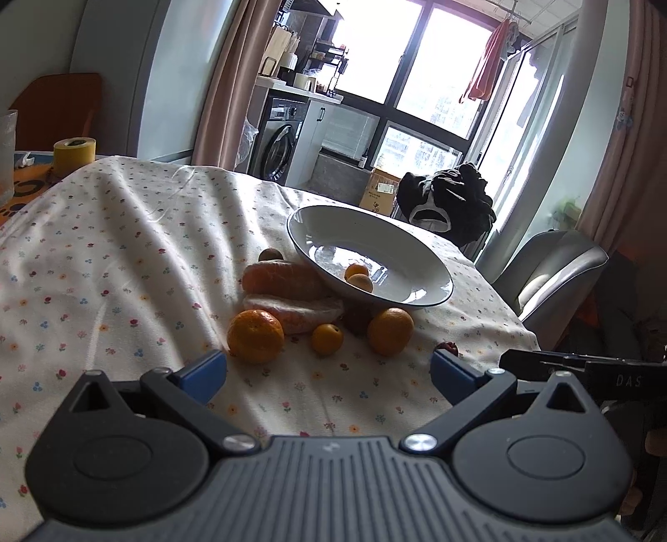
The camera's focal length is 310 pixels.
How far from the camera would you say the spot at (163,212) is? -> about 13.5 inches
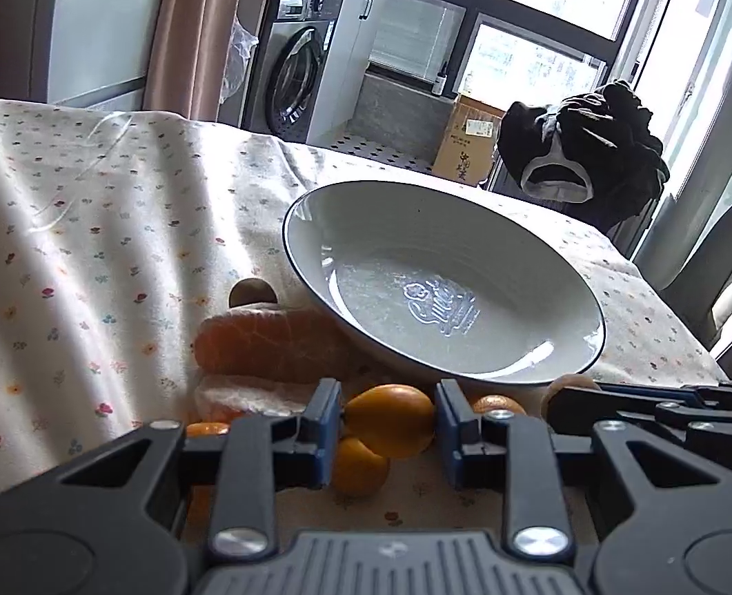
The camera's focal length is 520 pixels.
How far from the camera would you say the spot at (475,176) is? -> about 95.8 inches
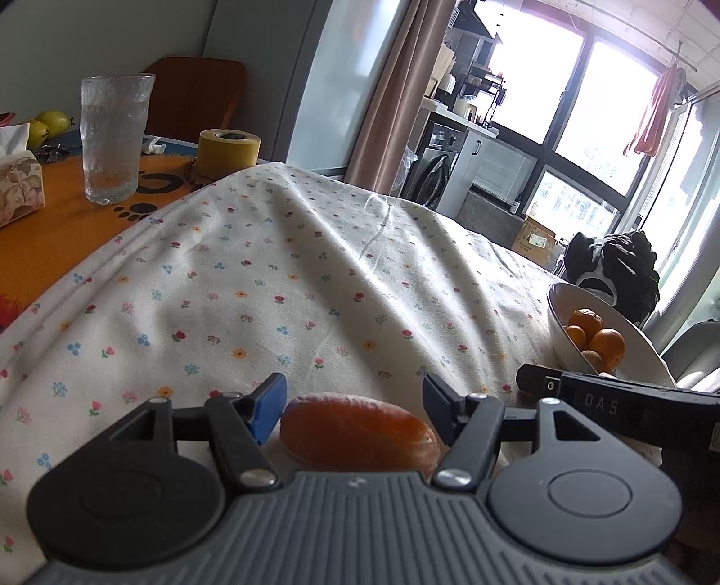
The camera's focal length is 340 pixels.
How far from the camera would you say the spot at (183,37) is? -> about 29.8 inches
